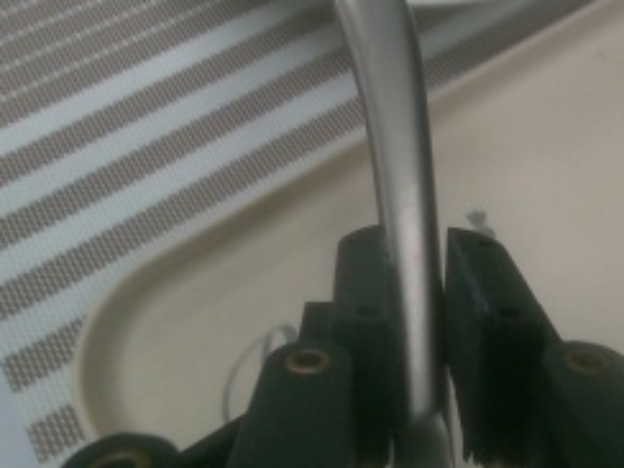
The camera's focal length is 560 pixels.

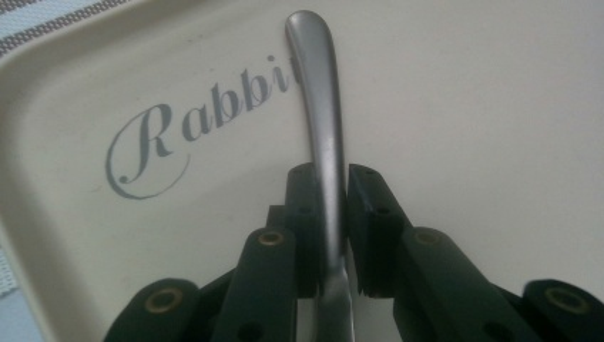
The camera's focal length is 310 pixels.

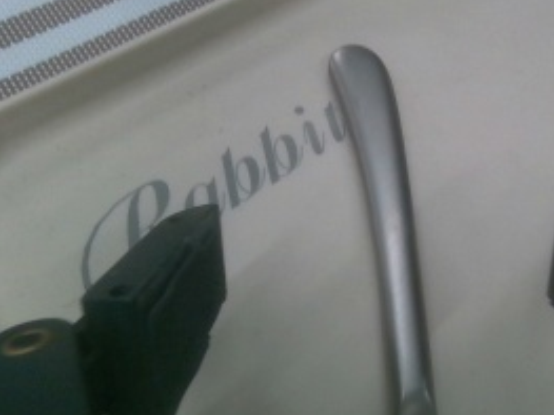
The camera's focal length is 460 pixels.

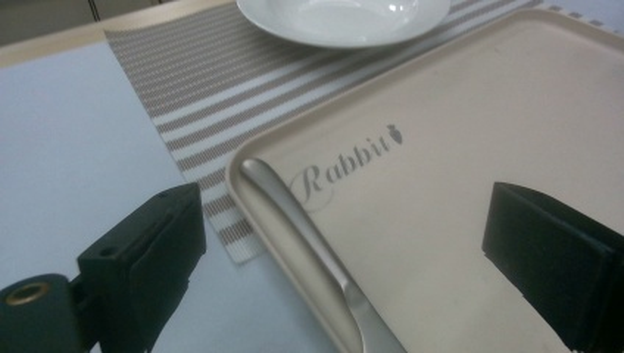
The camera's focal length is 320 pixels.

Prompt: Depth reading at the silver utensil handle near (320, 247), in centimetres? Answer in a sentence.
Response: The camera's distance to the silver utensil handle near (320, 247) comes out to 18.4cm.

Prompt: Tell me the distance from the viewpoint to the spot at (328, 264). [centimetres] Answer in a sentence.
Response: The spot at (328, 264) appears at a camera distance of 17.8cm.

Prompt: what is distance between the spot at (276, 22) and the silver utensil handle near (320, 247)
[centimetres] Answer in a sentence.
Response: From the spot at (276, 22) to the silver utensil handle near (320, 247) it is 22.6cm.

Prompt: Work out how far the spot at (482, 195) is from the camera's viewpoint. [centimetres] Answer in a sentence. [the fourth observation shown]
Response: From the lens, the spot at (482, 195) is about 20.6cm away.

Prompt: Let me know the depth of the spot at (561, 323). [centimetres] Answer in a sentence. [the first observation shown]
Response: In camera coordinates, the spot at (561, 323) has a depth of 16.3cm.

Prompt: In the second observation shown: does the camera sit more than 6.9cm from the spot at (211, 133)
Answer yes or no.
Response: yes

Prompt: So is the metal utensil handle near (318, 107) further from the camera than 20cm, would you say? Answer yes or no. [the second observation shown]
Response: no

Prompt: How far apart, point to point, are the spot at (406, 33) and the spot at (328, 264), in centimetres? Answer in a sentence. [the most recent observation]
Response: Measured in 3D, the distance from the spot at (406, 33) to the spot at (328, 264) is 21.6cm.

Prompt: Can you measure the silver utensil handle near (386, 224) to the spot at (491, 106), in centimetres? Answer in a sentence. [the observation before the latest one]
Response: The actual distance between the silver utensil handle near (386, 224) and the spot at (491, 106) is close to 5.7cm.

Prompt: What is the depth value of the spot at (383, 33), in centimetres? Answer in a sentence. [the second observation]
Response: The distance from the camera to the spot at (383, 33) is 13.9cm.

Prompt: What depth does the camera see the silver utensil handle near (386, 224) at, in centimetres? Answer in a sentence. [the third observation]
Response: The silver utensil handle near (386, 224) has a depth from the camera of 12.9cm.

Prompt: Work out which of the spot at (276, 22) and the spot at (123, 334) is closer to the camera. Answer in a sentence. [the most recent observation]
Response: Of the spot at (276, 22) and the spot at (123, 334), the shallower in depth is the spot at (123, 334).

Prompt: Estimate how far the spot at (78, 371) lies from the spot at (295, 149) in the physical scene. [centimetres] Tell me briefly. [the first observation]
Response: Straight-line distance, the spot at (295, 149) to the spot at (78, 371): 9.6cm.

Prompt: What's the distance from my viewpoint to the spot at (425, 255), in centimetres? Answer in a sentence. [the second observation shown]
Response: The spot at (425, 255) lies at roughly 6.4cm from the camera.

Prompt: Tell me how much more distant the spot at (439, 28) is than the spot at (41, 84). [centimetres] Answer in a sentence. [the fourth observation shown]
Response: The front-to-back separation from the spot at (41, 84) back to the spot at (439, 28) is 5.1cm.

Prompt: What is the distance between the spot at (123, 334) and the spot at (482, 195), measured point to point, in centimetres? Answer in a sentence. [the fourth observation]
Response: Measured in 3D, the distance from the spot at (123, 334) to the spot at (482, 195) is 20.7cm.

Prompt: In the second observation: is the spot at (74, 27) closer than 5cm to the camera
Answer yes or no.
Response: no

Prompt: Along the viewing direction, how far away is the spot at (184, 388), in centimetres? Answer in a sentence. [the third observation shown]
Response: Measured from the camera, the spot at (184, 388) is 7.8cm away.

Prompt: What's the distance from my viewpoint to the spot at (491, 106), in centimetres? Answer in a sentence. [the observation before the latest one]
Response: Relative to the camera, the spot at (491, 106) sits at a depth of 14.3cm.

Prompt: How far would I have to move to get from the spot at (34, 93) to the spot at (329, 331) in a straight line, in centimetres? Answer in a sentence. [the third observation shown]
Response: A string stretched from the spot at (34, 93) to the spot at (329, 331) would measure 10.3cm.

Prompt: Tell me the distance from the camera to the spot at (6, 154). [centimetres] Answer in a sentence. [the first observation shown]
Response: The distance from the camera to the spot at (6, 154) is 20.0cm.

